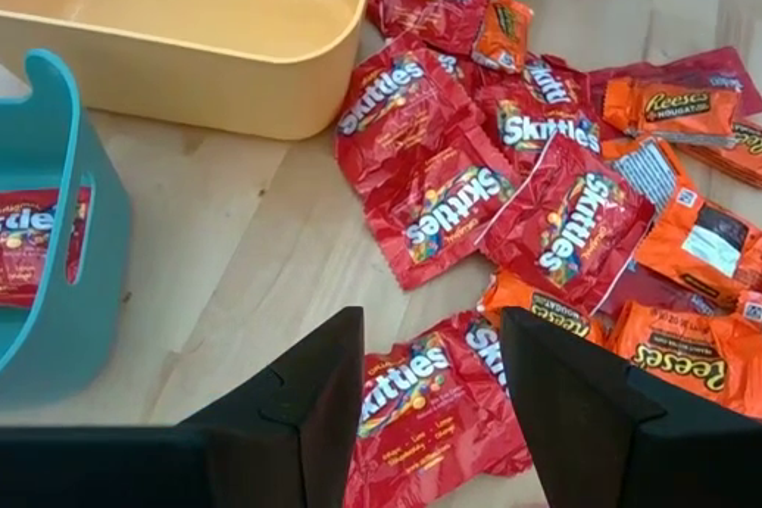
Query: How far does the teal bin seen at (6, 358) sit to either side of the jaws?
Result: 0.129 metres left
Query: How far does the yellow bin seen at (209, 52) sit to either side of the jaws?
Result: 0.087 metres left
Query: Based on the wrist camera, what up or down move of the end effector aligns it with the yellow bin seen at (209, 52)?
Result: 0.065 metres up
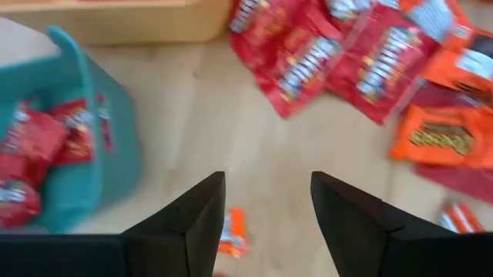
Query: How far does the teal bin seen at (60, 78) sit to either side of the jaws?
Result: 0.183 metres left
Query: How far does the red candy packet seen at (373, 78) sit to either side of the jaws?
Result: 0.093 metres right
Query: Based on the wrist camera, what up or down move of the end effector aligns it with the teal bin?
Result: 0.033 metres up
